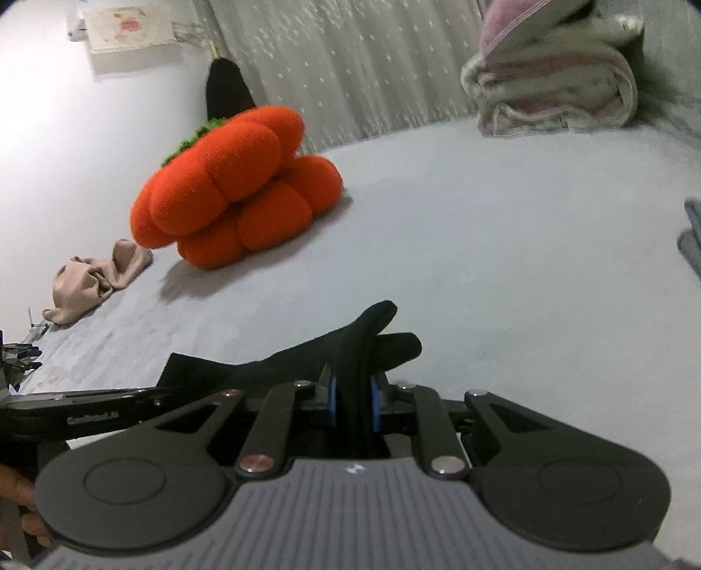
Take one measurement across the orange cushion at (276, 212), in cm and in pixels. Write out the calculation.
Actual size ≈ 12.6 cm
Endpoints: (241, 239), (300, 196)
Apparent size = √((300 - 241)² + (239 - 196)²) = 73 px
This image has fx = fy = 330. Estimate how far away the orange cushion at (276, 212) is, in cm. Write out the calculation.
Depth = focal length · actual size / apparent size = 330 · 12.6 / 73 = 57.0 cm
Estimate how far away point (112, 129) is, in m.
1.492
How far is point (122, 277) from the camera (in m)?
0.764
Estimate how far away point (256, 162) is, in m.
0.458
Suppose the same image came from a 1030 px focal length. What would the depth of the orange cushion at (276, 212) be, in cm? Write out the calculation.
Depth = focal length · actual size / apparent size = 1030 · 12.6 / 73 = 177.8 cm
